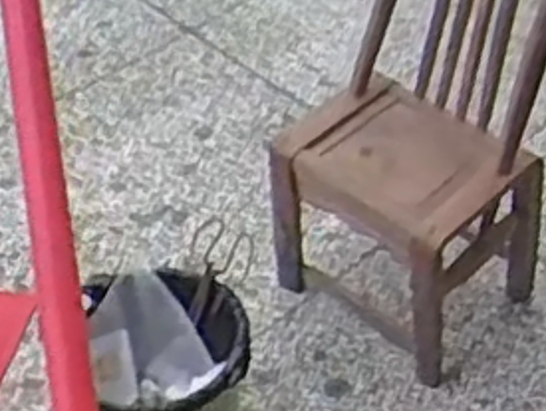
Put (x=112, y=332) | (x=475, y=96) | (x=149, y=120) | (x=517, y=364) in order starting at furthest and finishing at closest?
1. (x=149, y=120)
2. (x=475, y=96)
3. (x=517, y=364)
4. (x=112, y=332)

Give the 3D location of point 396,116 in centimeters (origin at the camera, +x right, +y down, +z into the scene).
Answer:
(20.0, -14.5, 188.4)

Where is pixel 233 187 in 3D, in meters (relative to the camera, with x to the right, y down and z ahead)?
(-0.079, -0.036, 2.353)

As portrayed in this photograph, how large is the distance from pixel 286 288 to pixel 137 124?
0.62 meters

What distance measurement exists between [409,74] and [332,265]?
644mm

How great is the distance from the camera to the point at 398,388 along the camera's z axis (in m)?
1.93

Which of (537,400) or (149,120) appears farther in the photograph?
(149,120)

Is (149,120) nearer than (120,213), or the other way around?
(120,213)

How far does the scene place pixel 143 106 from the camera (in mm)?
2602

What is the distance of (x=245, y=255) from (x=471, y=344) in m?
0.48

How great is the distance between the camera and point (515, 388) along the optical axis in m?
1.90

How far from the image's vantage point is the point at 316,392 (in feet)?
6.37

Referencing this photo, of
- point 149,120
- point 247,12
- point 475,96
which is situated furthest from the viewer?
point 247,12

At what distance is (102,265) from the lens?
2.26 metres

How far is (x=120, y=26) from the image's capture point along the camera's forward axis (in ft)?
9.34

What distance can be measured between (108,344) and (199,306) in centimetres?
15.2

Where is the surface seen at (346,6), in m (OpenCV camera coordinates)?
(0.176, -0.473, 2.786)

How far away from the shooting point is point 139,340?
1826mm

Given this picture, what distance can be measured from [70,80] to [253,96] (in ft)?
1.39

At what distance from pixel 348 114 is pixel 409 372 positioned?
0.45 m

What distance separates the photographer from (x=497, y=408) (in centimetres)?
187.7

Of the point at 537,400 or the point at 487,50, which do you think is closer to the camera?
the point at 537,400

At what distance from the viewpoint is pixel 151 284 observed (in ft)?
5.89
